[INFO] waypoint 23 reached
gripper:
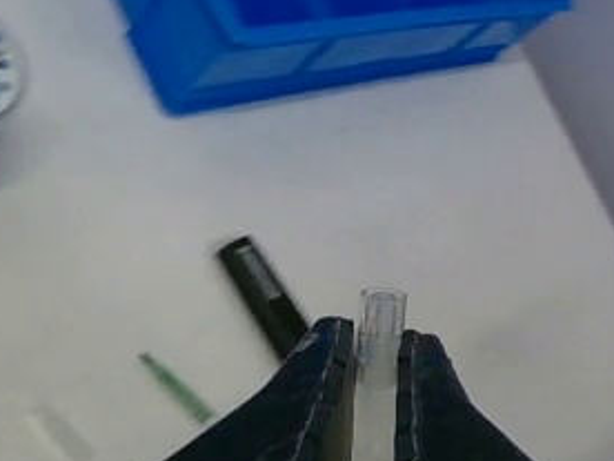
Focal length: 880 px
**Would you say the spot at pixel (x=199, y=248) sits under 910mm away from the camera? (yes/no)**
Yes

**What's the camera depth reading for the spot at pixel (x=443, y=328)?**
About 554mm

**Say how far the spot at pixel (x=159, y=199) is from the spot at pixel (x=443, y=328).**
About 200mm

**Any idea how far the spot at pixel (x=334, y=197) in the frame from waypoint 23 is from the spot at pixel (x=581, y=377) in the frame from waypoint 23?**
About 232mm

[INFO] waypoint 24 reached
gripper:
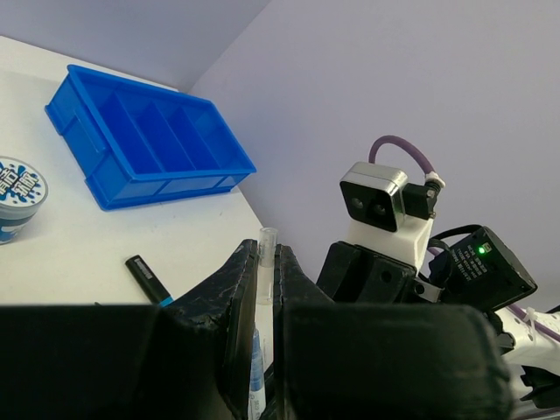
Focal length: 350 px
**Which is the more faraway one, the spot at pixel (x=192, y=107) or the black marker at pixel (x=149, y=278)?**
The spot at pixel (x=192, y=107)

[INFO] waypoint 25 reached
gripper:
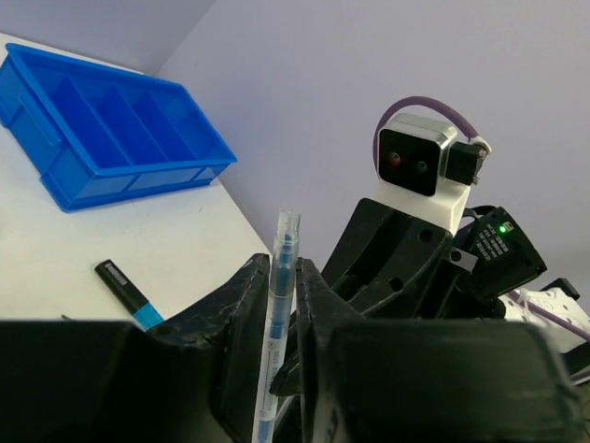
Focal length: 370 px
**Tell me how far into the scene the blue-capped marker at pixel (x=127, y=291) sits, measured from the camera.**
About 439mm

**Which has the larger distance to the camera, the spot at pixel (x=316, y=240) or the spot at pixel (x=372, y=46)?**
The spot at pixel (x=316, y=240)

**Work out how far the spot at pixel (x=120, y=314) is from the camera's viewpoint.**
About 430mm

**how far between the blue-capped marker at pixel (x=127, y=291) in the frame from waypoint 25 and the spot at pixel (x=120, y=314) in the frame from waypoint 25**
About 28mm

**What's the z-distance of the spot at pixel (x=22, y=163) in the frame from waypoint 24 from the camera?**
About 349mm

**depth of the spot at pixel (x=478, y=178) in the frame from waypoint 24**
About 656mm

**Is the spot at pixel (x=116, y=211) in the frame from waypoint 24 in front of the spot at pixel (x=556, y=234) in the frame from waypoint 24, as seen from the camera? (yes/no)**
Yes

